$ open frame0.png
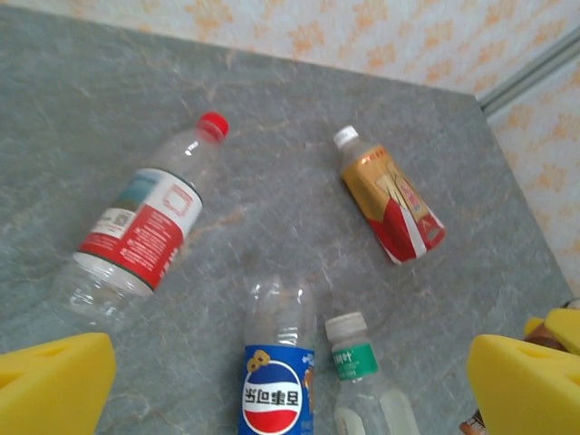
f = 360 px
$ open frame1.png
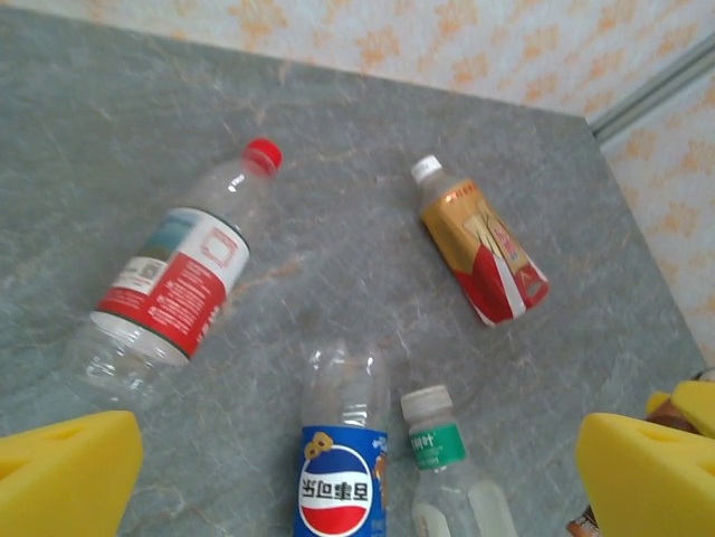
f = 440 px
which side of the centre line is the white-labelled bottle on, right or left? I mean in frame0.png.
left
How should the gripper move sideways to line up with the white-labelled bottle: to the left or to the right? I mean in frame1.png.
left
